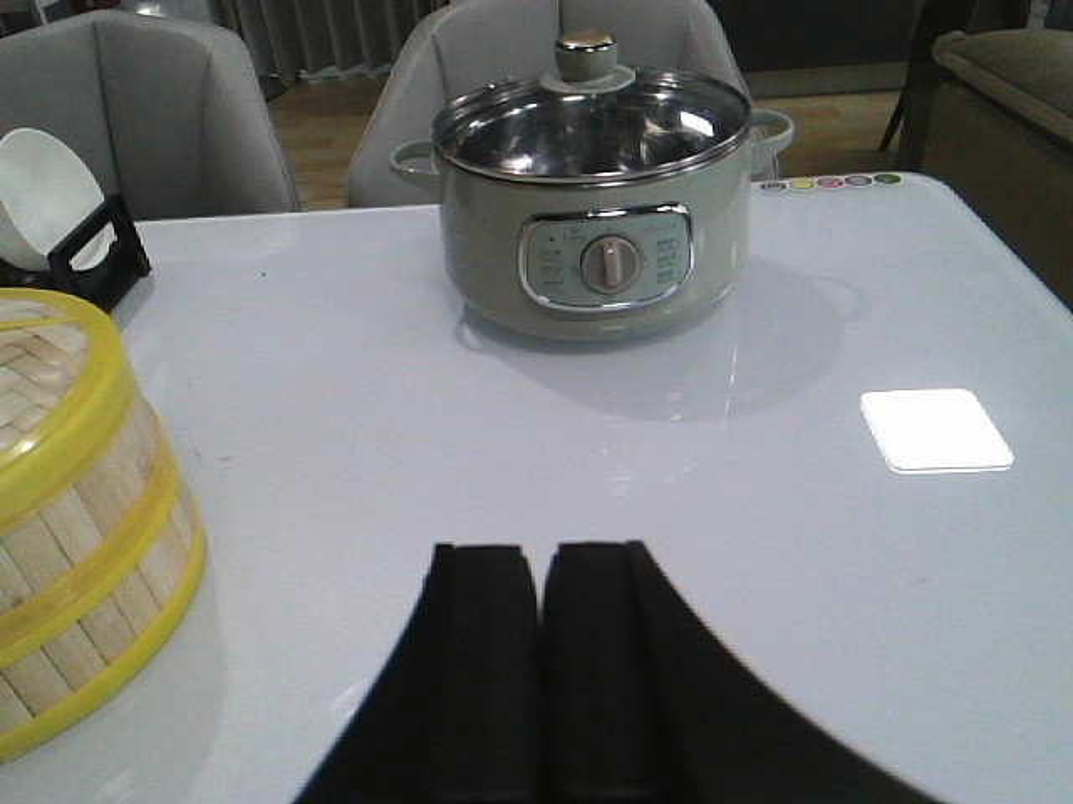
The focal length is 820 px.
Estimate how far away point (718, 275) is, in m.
0.60
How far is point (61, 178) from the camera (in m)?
0.71
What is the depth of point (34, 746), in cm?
38.9
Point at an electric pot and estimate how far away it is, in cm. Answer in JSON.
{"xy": [590, 185], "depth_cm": 53.1}
